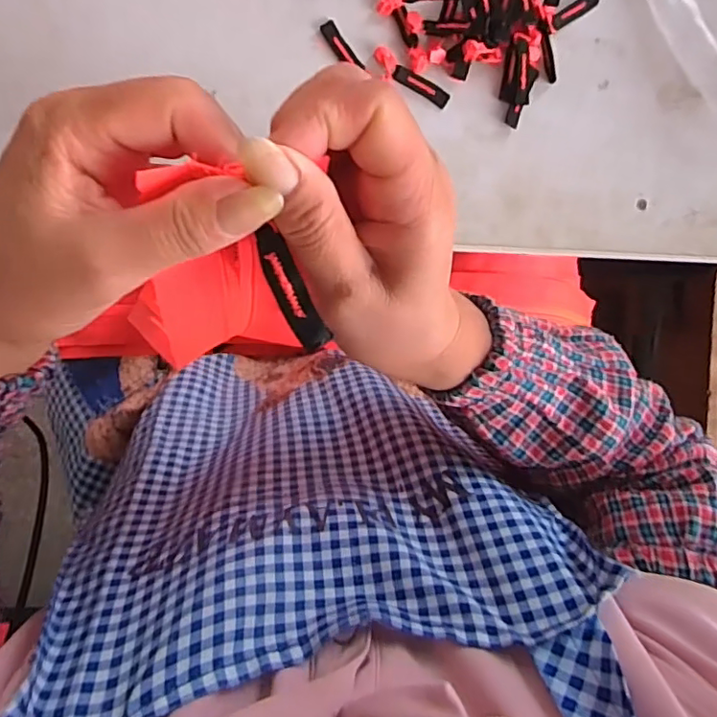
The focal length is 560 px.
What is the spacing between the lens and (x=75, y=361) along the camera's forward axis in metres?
0.48

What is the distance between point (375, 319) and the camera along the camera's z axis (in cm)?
20.5

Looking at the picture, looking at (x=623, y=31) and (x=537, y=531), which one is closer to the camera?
(x=537, y=531)

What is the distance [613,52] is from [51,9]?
0.43 m

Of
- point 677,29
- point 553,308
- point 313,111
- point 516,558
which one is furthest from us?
point 553,308

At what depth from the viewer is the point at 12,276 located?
0.18m

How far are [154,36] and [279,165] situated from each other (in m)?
0.34

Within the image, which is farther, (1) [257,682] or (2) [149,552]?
(2) [149,552]

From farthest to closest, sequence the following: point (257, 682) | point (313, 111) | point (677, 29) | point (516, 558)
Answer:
point (677, 29)
point (516, 558)
point (257, 682)
point (313, 111)

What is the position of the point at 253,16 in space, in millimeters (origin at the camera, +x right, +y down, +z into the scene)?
(-79, -258, 420)

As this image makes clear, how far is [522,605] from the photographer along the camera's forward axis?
0.24 meters

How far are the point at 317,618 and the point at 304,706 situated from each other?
0.05 meters

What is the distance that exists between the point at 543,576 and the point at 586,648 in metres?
0.03

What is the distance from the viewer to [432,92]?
432mm

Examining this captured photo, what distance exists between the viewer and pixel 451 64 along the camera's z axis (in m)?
0.42

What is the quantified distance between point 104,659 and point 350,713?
0.11 metres

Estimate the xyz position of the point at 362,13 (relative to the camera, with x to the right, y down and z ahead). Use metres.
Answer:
(0.003, -0.261, 0.421)

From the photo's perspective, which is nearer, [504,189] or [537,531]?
[537,531]

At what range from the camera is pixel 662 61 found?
0.44m

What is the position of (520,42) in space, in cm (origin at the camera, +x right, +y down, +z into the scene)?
(12.2, -23.7, 41.7)

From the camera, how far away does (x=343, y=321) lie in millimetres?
203

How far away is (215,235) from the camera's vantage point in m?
0.18

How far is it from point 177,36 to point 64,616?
15.71 inches
